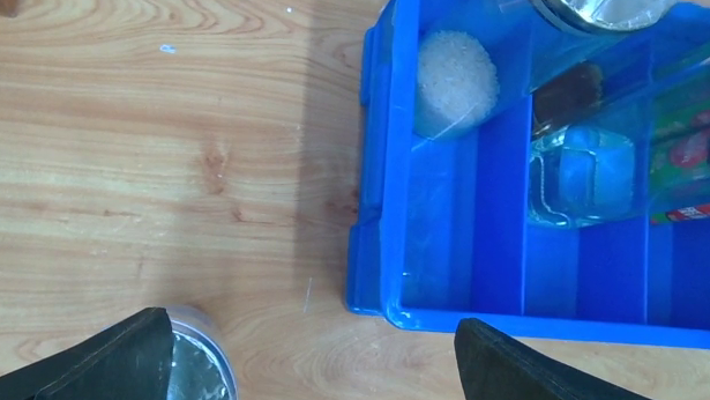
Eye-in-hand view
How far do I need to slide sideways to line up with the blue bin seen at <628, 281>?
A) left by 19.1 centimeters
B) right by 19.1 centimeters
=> B
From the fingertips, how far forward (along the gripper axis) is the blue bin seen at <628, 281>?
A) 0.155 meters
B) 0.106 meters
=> B
